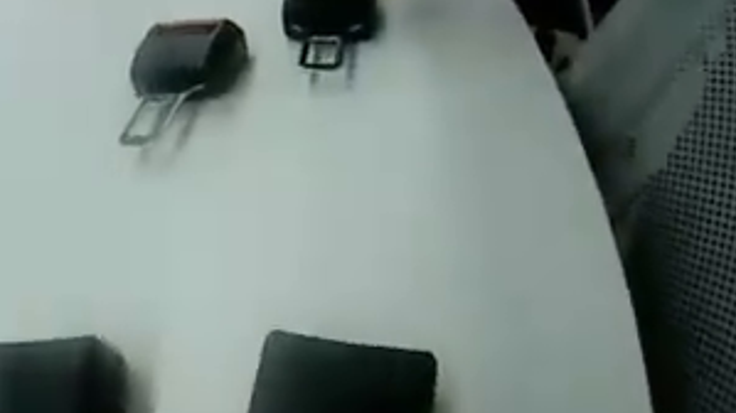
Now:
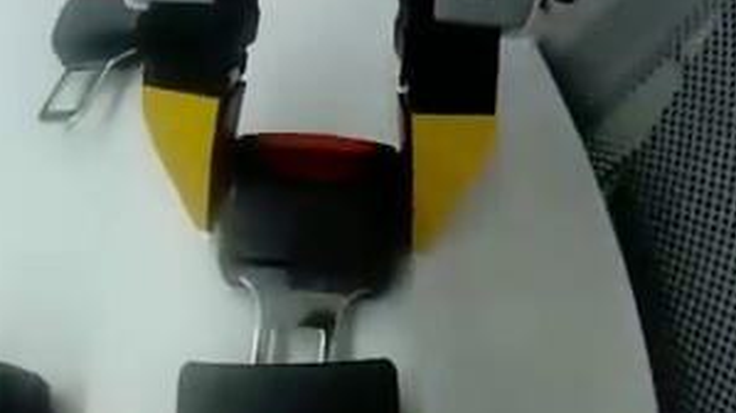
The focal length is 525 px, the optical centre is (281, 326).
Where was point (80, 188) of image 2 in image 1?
[156, 203]
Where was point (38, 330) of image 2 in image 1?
[118, 319]
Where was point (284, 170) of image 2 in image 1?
moved
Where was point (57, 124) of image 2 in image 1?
[134, 148]
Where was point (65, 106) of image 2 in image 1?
[141, 132]
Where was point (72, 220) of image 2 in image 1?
[149, 229]
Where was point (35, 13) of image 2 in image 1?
[110, 48]
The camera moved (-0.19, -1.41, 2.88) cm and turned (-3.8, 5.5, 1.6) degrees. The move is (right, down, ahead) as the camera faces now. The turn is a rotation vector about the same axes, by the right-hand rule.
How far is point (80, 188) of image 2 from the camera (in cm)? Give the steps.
In image 1: (156, 203)
Lens distortion: too large to triangulate
Depth: about 17.4 cm
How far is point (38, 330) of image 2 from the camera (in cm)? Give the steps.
In image 1: (118, 319)
Lens distortion: too large to triangulate
Depth: about 15.5 cm
